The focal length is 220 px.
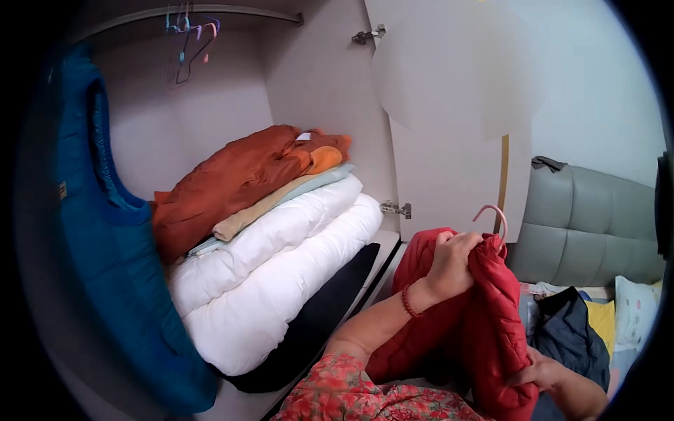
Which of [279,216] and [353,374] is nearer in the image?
[353,374]

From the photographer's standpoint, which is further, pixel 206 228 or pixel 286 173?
pixel 286 173

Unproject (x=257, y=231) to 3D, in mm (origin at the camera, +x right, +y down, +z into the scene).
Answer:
(-185, 56, 438)

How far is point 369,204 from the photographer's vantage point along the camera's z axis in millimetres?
752

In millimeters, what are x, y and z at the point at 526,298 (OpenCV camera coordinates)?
(861, 439, 668)

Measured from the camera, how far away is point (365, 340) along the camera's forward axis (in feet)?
1.030

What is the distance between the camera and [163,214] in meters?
0.354

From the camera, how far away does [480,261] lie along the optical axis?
0.776 ft

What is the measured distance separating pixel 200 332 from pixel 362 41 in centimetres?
85.7

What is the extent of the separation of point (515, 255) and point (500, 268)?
872 mm

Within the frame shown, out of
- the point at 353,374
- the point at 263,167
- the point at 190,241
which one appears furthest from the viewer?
the point at 263,167

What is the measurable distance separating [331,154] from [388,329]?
0.494 metres

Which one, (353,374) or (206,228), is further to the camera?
(206,228)

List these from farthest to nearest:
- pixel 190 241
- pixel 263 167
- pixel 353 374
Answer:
pixel 263 167 → pixel 190 241 → pixel 353 374

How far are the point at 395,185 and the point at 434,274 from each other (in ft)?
1.489

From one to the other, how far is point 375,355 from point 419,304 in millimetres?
320

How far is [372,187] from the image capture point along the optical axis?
763 millimetres

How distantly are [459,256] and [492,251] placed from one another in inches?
1.99

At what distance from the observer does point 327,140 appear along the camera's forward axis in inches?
24.61

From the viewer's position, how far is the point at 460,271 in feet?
0.846

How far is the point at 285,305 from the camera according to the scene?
419 mm

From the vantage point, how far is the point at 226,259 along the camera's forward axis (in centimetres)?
38.7

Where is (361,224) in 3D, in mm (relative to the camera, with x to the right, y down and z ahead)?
(58, 61, 694)
